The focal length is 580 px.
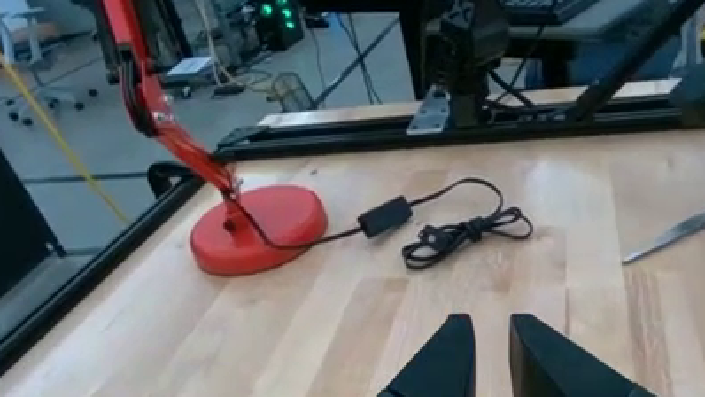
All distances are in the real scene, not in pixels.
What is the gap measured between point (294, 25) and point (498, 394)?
5687mm

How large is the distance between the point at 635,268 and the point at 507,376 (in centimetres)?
15.6

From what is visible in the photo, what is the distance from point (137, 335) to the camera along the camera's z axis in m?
0.544

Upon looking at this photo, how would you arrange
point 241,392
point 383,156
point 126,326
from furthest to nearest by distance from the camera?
1. point 383,156
2. point 126,326
3. point 241,392

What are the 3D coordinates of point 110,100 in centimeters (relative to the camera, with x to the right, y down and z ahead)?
(-200.8, -81.8, 519.5)

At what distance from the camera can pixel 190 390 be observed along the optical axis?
1.505ft

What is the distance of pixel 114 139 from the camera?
13.935 ft

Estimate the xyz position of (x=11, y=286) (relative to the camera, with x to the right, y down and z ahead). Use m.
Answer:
(-1.398, 0.369, 2.557)

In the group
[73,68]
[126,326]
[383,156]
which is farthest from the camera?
[73,68]

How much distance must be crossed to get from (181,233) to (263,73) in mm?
4386

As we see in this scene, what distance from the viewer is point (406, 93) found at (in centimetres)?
345.1

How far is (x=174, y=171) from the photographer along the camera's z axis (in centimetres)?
82.8

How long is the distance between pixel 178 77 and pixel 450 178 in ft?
15.349

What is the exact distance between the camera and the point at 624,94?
74.2 centimetres

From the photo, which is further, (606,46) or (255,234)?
(606,46)

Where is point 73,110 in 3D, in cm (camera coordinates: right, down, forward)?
(-228.6, -71.7, 515.2)

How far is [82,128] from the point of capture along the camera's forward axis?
4623mm

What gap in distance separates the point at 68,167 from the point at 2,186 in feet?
4.428

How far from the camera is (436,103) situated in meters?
0.801

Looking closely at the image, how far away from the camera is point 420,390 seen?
0.072 m

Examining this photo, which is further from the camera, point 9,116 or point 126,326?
point 9,116

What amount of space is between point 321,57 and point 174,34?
1427 millimetres

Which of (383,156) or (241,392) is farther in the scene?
(383,156)
